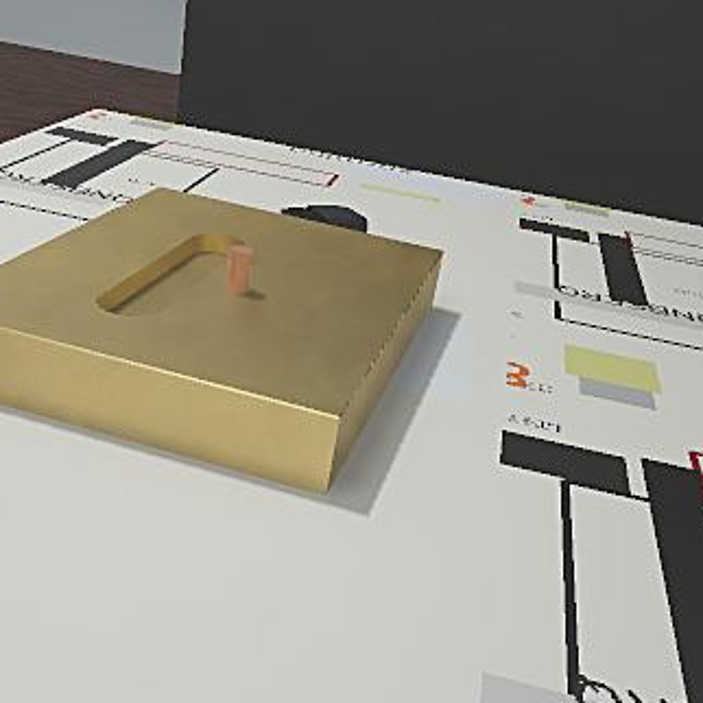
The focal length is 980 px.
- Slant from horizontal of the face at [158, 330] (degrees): 0 degrees
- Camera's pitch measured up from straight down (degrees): 67 degrees
